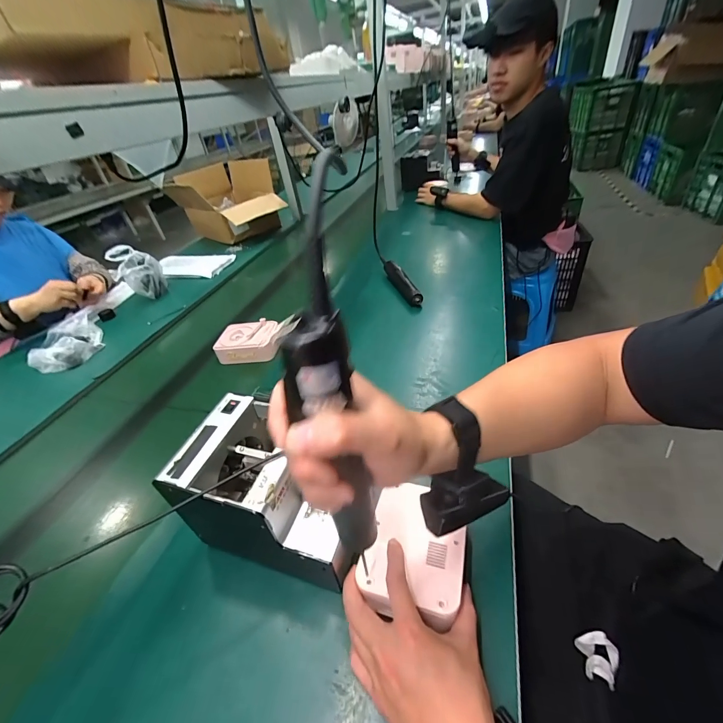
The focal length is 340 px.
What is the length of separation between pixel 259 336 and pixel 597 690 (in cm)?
71.6

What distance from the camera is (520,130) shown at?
98.4cm

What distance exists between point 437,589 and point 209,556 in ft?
0.859

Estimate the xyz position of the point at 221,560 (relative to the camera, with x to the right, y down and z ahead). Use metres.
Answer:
(-0.162, 0.230, 0.393)

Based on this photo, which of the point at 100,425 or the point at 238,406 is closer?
the point at 238,406

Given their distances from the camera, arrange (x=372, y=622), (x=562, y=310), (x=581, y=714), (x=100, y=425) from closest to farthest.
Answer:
(x=372, y=622)
(x=581, y=714)
(x=100, y=425)
(x=562, y=310)

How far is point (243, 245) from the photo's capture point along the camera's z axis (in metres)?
1.314

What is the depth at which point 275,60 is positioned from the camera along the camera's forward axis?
590 mm

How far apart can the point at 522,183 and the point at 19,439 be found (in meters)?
1.440

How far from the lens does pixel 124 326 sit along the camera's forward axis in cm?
94.0

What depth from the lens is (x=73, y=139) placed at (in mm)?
336

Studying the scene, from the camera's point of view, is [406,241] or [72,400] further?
[406,241]

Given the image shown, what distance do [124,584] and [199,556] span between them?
3.26 inches

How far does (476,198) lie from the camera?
1.170m

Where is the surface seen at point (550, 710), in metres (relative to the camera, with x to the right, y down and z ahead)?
(0.183, 0.339, 0.330)

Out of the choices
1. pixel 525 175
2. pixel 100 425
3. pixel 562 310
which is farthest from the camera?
pixel 562 310

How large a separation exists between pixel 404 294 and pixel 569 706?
716 mm

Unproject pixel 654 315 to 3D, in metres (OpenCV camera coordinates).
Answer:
(1.787, -0.278, 2.074)

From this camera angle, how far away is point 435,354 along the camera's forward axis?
2.155 ft

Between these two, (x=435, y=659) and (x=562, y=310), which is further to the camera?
(x=562, y=310)

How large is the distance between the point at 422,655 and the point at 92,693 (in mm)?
317

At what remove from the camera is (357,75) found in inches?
41.58

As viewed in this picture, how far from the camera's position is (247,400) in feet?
1.307
